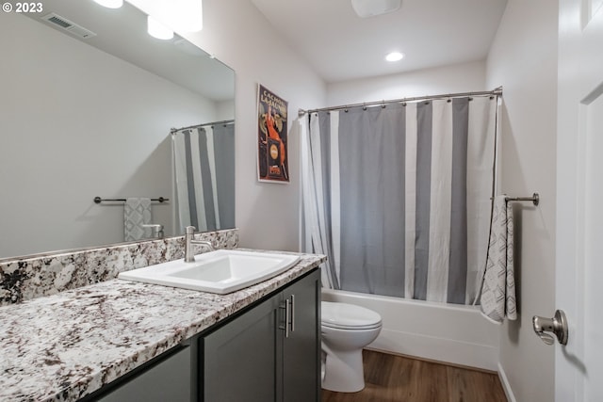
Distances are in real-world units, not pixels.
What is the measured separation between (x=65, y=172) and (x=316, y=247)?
74.8 inches

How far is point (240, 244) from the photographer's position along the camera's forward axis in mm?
1791

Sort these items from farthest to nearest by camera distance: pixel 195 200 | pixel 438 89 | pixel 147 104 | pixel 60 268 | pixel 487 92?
pixel 438 89 > pixel 487 92 > pixel 195 200 > pixel 147 104 > pixel 60 268

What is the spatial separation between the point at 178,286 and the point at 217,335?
26 centimetres

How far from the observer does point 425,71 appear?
9.47 feet

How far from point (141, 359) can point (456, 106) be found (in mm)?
2412

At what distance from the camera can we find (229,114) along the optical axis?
1.70 metres

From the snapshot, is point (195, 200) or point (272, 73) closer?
point (195, 200)

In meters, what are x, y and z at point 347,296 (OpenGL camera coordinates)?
(0.38, -0.78, -2.47)

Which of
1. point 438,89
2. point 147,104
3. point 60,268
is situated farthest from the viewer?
point 438,89

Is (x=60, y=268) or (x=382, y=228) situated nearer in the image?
(x=60, y=268)

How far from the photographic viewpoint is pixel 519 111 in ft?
5.33

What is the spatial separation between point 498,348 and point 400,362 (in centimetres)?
67

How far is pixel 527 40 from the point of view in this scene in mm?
1462

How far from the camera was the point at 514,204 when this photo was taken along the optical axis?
1663mm

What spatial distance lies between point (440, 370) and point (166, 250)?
6.57 feet

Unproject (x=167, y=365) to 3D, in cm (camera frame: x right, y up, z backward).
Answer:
(-28, -34, -63)

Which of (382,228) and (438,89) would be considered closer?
(382,228)

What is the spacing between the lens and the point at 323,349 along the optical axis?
1.97 metres

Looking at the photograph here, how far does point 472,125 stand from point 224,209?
1.85 m

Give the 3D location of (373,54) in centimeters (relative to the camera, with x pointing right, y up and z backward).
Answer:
(62, 126, -257)

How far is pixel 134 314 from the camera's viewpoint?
721 mm

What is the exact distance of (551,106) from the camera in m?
1.15
